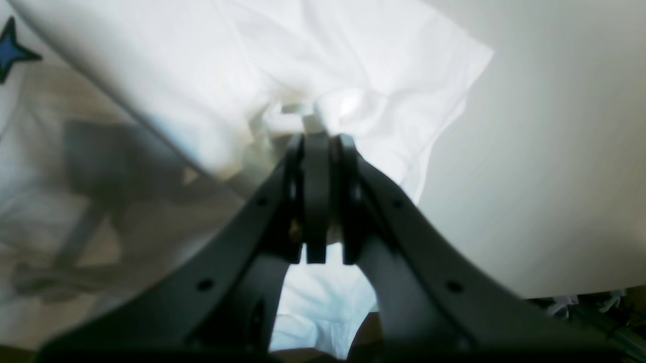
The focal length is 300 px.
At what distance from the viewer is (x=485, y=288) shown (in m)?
0.06

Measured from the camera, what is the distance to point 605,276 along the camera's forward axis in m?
0.53

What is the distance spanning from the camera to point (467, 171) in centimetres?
28.3

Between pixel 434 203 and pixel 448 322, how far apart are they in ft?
0.80

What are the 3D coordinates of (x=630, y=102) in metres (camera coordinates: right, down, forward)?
(0.391, -0.101, 0.366)

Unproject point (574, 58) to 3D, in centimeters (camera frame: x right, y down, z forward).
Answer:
(25.4, -12.4, 29.4)

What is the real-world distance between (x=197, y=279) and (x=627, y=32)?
478 mm

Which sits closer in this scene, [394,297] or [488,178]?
[394,297]

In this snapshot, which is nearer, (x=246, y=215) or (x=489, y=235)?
(x=246, y=215)

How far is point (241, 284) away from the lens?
6.2 centimetres

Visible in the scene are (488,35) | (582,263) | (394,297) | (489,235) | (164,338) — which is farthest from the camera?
(582,263)

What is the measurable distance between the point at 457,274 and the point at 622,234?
0.65 meters

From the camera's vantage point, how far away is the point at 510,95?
0.27m

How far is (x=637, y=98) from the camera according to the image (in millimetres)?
371

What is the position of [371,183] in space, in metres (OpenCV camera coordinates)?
(0.015, 0.001, 0.091)

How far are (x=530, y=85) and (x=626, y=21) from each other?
0.16 m

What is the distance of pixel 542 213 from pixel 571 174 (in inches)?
2.34

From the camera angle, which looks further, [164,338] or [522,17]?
[522,17]

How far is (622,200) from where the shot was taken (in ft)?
1.47

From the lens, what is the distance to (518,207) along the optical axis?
0.34 metres

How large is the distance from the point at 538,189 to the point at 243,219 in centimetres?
38.0

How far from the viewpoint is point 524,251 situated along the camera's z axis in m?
0.38

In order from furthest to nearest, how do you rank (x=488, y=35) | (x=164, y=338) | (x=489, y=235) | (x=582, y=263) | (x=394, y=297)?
(x=582, y=263) > (x=489, y=235) > (x=488, y=35) > (x=394, y=297) > (x=164, y=338)
